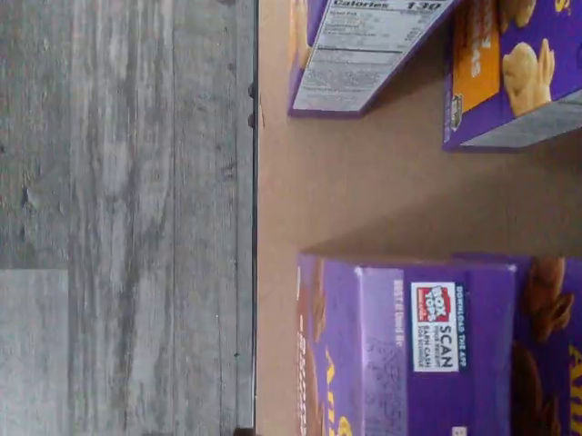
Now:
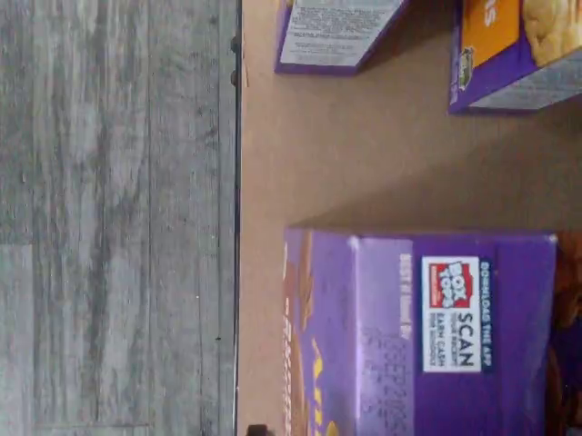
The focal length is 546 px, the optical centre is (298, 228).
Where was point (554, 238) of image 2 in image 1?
[514, 267]
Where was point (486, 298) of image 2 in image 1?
[460, 314]
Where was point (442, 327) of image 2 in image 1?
[427, 336]
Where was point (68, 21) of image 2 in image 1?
[101, 68]
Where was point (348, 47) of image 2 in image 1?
[353, 97]
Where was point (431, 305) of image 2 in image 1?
[419, 320]
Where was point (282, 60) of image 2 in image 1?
[295, 107]
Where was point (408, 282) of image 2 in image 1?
[401, 302]
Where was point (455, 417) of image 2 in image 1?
[438, 406]
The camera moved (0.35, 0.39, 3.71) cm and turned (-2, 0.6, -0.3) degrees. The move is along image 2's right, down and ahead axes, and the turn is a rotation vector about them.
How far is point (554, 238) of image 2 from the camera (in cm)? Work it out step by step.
Match in image 1: (514, 267)
Lens distortion: small
Without the rotation = (514, 267) rotated by (2, -0.6, 0.3) degrees = (507, 249)
Disparity in x = 507 - 554 = -47 px
Pixels from centre = 507 - 298 = 209 px
Depth = (focal length * move right - pixels from centre * move ahead) / disparity = (546 * 0.35 - 209 * 3.71) / (-47) = (191.1 - 775.39) / (-47) = -584.29 / (-47) = 12.4 cm
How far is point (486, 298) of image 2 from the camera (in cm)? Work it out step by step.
Match in image 1: (460, 314)
Lens distortion: small
Without the rotation = (460, 314) rotated by (2, -0.6, 0.3) degrees = (453, 295)
Disparity in x = 453 - 486 = -33 px
Pixels from centre = 453 - 298 = 155 px
Depth = (focal length * move right - pixels from centre * move ahead) / disparity = (546 * 0.35 - 155 * 3.71) / (-33) = (191.1 - 575.05) / (-33) = -383.95 / (-33) = 11.6 cm
